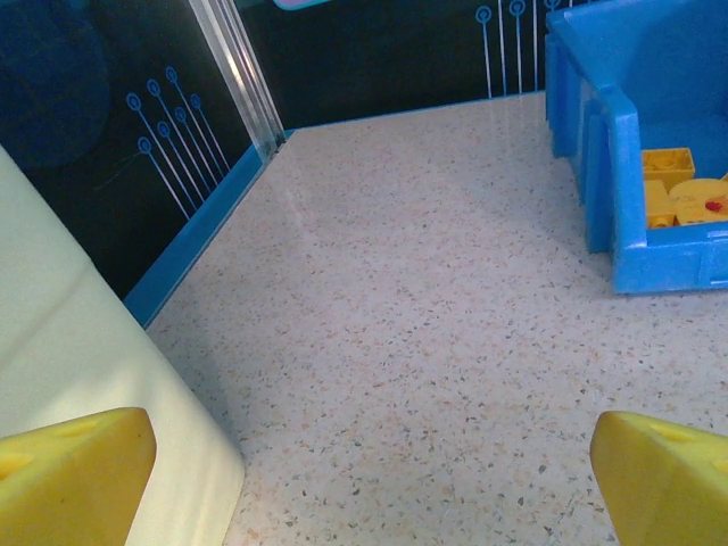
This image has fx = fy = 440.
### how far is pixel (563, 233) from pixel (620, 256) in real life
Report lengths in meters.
0.099

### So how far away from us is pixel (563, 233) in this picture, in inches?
12.8

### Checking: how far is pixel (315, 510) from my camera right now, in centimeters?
22.3

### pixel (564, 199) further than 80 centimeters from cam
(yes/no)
no

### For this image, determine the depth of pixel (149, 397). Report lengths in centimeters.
18.9

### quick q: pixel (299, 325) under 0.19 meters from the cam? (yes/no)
no

